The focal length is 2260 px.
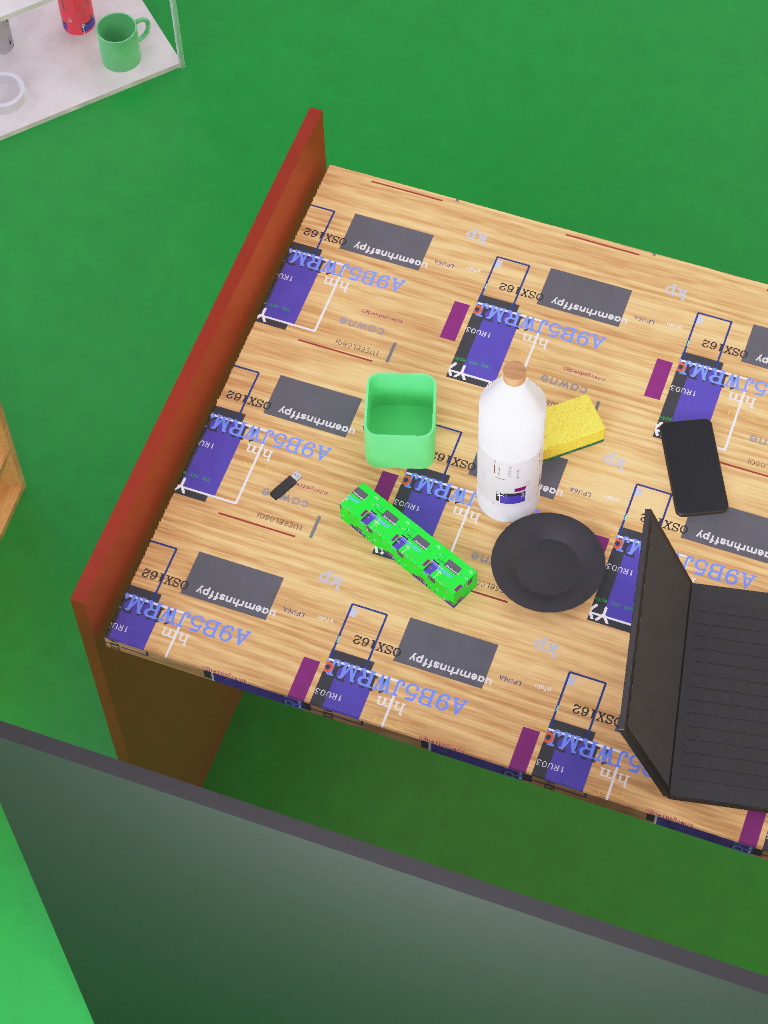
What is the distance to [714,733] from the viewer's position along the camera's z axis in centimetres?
294.8

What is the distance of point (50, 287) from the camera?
4.424m

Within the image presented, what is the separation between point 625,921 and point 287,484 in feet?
3.510

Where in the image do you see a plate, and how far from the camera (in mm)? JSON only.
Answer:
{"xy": [548, 562], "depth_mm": 3092}

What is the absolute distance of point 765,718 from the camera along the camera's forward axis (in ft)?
9.704

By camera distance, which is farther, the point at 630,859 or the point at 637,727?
the point at 630,859

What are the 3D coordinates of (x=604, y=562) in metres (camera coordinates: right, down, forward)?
(0.300, 0.069, 3.075)

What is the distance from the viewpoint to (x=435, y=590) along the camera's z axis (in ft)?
10.061

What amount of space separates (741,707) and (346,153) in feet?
6.437

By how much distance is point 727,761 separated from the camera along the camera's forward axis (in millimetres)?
2928

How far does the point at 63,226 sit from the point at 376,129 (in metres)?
0.666

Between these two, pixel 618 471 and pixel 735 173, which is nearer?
pixel 618 471

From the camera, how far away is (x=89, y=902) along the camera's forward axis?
10.153 ft

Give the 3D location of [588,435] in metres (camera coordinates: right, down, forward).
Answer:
(0.286, -0.107, 3.160)

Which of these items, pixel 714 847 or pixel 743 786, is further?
pixel 714 847

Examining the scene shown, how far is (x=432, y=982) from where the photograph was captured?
9.387ft

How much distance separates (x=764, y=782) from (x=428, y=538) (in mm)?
554

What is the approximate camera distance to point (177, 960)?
3.180 metres

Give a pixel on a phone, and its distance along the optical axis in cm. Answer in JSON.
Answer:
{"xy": [693, 467], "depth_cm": 315.9}
